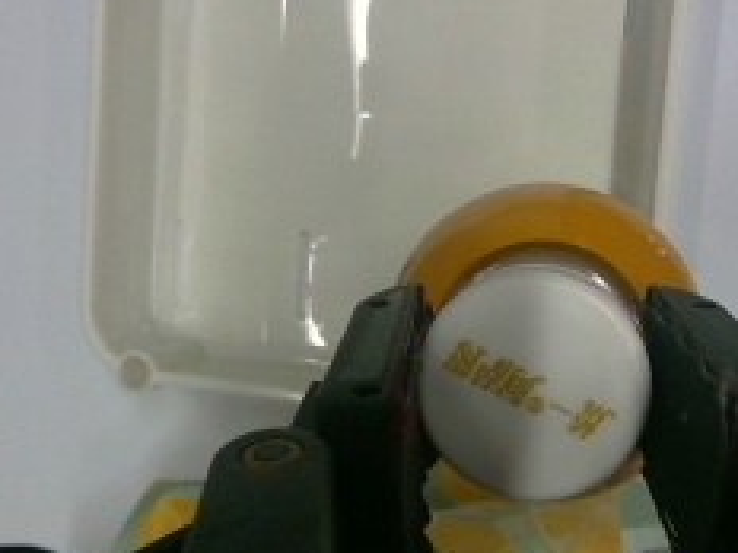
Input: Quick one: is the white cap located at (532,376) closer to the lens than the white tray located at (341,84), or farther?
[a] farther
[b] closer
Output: [b] closer
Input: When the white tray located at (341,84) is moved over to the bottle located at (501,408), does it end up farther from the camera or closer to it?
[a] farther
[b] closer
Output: [b] closer
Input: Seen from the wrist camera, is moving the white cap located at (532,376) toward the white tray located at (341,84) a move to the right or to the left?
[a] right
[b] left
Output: [b] left
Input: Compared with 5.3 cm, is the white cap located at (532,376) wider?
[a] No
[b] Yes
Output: [a] No
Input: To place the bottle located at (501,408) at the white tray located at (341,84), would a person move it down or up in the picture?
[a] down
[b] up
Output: [b] up
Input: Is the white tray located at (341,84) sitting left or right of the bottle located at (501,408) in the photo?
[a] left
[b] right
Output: [a] left
